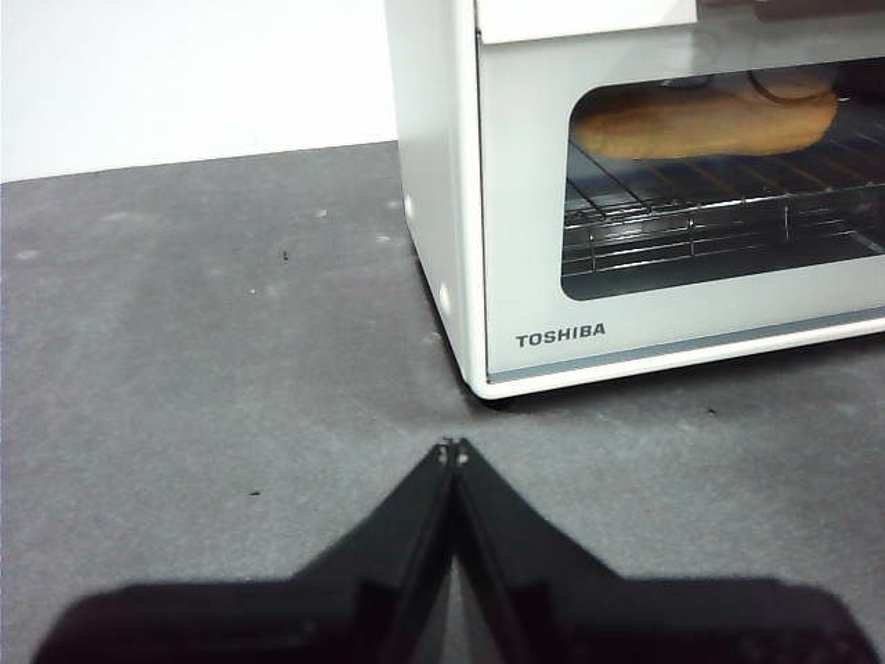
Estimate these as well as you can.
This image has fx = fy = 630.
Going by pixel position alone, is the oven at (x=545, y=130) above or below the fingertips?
Above.

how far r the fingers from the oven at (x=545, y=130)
Approx. 14.9 cm.

